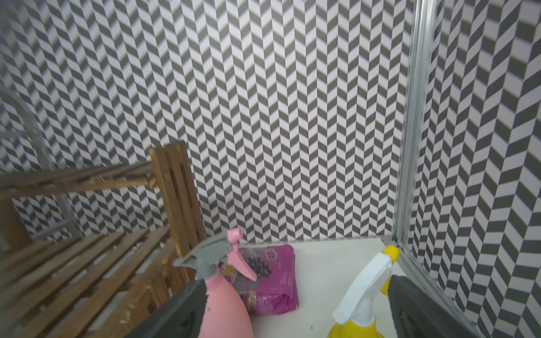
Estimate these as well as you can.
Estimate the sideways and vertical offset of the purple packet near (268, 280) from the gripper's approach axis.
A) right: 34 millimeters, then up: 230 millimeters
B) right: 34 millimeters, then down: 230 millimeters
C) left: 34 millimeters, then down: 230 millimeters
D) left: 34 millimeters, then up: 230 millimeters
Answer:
C)
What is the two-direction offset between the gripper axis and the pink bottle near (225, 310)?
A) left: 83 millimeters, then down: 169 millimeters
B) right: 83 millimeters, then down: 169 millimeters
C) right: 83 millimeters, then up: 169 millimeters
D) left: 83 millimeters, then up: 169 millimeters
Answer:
A)
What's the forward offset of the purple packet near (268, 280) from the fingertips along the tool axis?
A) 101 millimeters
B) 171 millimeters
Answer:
B)
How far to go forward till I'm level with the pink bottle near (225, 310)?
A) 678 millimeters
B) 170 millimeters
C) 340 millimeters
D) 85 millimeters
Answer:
D)
